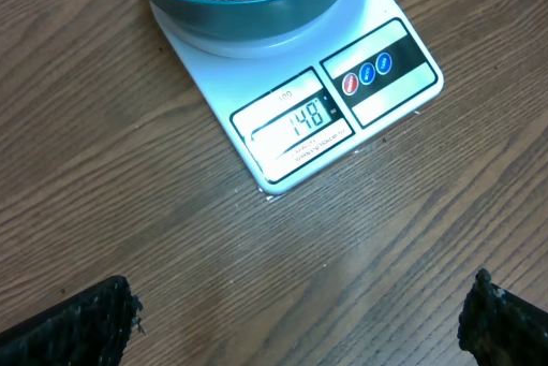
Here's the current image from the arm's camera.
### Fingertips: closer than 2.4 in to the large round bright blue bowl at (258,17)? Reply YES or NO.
NO

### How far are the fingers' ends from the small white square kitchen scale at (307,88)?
7 in

